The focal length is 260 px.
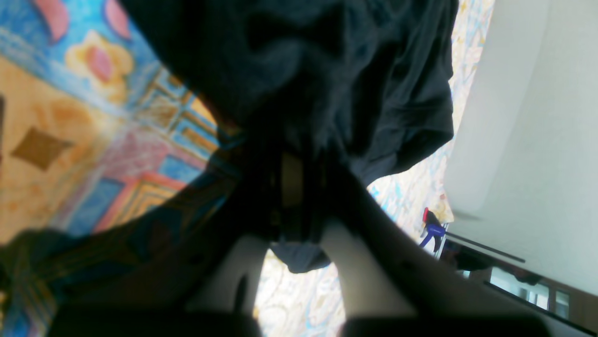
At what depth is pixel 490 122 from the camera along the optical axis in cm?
54.3

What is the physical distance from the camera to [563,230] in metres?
0.524

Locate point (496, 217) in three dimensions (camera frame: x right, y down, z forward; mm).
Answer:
(459, 114, 592)

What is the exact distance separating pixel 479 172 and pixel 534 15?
1.030 feet

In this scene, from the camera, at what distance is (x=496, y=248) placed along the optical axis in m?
0.615

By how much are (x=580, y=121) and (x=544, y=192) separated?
15.1 centimetres

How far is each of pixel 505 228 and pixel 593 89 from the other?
1.039 feet

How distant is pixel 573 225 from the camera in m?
0.509

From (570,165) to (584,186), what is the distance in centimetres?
4.6

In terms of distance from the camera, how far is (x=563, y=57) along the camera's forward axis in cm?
44.5

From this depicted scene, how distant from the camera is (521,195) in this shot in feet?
1.802

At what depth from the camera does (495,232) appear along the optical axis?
60.3 cm

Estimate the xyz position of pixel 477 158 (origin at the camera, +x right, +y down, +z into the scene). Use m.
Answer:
(0.403, -0.024, 0.578)

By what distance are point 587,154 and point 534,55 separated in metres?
0.208

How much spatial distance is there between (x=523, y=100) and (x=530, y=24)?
0.443 ft

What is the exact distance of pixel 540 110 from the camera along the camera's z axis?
48.7cm

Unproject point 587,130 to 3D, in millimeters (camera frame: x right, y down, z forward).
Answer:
(522, -69, 455)

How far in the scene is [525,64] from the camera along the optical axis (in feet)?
1.570
